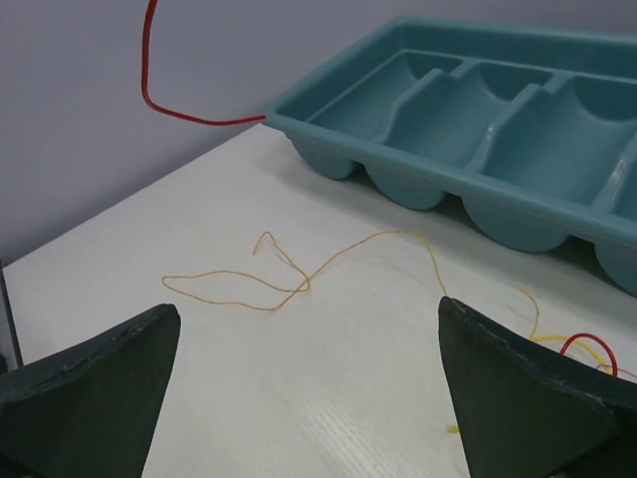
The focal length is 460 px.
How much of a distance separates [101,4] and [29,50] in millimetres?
101

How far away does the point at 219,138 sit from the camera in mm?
727

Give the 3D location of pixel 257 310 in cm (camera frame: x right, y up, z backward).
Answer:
(-6.0, -7.1, -44.9)

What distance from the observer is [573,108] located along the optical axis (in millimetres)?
529

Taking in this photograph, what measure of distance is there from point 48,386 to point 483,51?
0.636 m

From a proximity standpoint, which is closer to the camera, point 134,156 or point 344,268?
point 344,268

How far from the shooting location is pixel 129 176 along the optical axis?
0.675m

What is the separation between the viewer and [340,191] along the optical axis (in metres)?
0.552

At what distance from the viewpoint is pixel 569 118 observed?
0.522m

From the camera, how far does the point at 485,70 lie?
0.599 m

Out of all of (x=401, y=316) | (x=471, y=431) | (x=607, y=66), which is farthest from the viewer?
(x=607, y=66)

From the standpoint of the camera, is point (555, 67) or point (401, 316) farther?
point (555, 67)

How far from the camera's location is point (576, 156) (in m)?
0.485

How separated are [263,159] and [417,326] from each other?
0.353 metres

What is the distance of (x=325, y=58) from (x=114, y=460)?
2.473 feet

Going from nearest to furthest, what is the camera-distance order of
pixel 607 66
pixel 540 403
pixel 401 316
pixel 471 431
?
1. pixel 540 403
2. pixel 471 431
3. pixel 401 316
4. pixel 607 66

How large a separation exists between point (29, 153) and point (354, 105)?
429 mm

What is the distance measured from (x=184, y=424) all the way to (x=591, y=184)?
430 millimetres

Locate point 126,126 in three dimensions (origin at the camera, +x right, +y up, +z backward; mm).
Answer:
(-268, 157, -639)

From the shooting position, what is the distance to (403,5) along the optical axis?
2.516 ft

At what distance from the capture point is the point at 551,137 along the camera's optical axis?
0.504m

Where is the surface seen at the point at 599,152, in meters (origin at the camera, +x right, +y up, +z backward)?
(0.297, 0.091, -0.477)
